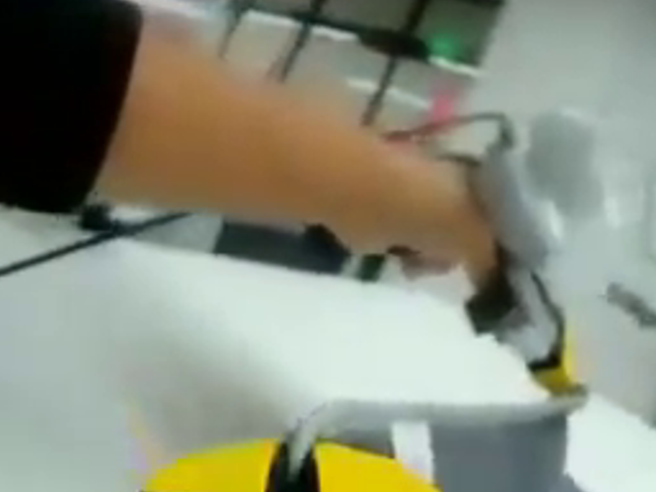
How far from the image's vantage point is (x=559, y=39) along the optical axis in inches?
97.98

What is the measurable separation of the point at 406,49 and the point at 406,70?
6.89 inches

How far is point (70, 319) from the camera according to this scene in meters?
0.358

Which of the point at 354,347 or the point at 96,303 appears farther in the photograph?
the point at 354,347

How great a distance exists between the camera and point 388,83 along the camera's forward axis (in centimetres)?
394.3

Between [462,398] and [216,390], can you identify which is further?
[462,398]

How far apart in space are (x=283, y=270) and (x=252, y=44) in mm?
4556

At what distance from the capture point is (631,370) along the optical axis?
2.054 m

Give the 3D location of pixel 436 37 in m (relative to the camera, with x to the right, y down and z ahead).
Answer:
(0.825, -1.508, 3.722)

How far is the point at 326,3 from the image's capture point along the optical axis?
4404 millimetres

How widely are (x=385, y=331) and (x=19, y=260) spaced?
48.3 cm

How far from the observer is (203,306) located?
51.4 cm

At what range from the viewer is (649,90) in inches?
86.59

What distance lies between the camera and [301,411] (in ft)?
1.334

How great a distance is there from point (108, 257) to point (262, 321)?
168 millimetres

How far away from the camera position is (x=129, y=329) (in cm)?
39.3

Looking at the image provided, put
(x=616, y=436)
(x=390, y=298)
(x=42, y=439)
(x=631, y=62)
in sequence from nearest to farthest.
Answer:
(x=42, y=439), (x=616, y=436), (x=390, y=298), (x=631, y=62)

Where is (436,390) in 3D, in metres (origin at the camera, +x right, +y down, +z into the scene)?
(0.124, 0.163, 0.590)

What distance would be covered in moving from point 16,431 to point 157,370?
138 mm

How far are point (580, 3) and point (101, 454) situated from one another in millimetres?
2943

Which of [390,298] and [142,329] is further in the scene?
[390,298]

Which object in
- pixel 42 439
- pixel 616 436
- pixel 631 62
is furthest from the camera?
pixel 631 62

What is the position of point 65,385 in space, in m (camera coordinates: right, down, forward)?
(-0.152, 0.086, 0.286)
